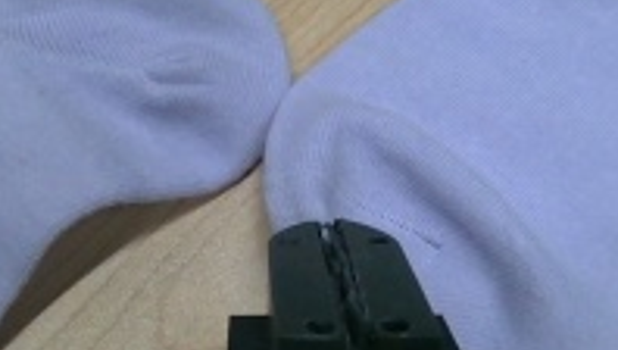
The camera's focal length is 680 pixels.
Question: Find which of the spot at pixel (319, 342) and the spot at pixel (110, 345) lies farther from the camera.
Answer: spot at pixel (110, 345)

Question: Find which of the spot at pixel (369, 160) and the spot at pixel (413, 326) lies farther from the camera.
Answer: spot at pixel (369, 160)

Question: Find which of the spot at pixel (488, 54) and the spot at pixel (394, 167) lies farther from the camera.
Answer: spot at pixel (488, 54)

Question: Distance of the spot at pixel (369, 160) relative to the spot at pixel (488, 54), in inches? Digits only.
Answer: 1.5

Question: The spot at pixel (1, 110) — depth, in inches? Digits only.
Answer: 4.6

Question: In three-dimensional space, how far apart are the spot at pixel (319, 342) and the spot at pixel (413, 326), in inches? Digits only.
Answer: 0.4

